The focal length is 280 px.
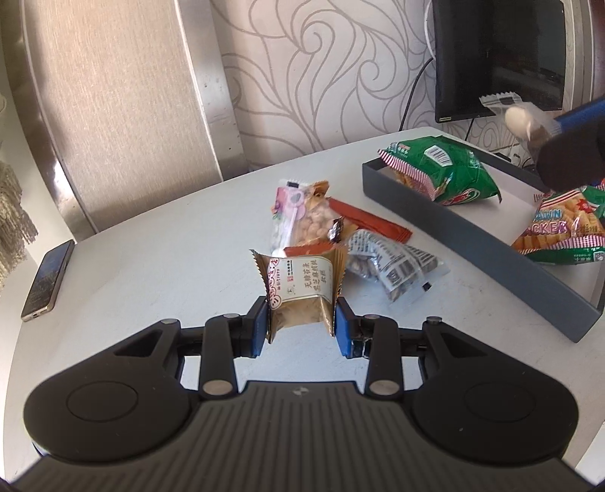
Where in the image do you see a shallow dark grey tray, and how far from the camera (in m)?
[473,242], 0.222 m

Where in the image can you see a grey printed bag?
(393, 265)

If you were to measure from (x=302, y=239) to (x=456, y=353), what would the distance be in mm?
199

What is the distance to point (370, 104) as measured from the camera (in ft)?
1.924

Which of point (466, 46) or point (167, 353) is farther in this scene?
point (466, 46)

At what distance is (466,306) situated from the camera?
202 millimetres

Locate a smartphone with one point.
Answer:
(47, 280)

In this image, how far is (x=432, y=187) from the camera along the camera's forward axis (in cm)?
25.4

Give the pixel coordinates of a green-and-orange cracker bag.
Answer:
[563,231]

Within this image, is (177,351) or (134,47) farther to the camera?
(134,47)

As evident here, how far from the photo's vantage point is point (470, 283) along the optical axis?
21.8 cm

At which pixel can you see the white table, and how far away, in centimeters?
(151,273), 29.3 centimeters

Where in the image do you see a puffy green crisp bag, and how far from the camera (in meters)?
[442, 170], 0.242 meters

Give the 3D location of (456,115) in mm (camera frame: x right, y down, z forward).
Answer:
(386, -308, 585)

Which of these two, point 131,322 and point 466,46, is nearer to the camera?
point 131,322

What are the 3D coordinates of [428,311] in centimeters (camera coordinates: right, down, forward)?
(10.1, 5.8, 20.7)

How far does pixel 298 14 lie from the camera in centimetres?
42.0

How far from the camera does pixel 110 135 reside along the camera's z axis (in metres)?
0.382

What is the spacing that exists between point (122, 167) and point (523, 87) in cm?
112.3

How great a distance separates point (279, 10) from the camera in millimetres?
405

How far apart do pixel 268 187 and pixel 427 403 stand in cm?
37.6

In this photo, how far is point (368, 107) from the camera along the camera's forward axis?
1.934 feet

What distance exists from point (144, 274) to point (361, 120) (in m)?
0.545
